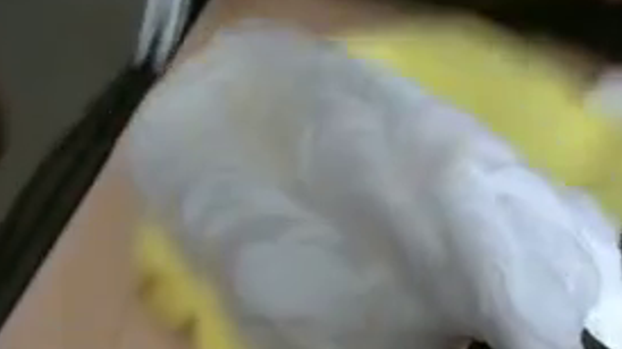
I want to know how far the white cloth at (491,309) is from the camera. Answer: It's 0.091 m away.
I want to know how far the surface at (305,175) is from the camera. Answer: It's 0.132 m away.
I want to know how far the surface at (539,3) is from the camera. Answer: It's 0.534 m away.
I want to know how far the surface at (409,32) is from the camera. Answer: It's 0.510 m away.
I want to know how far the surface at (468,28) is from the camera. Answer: It's 0.536 m away.
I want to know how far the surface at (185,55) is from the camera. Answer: It's 0.499 m away.
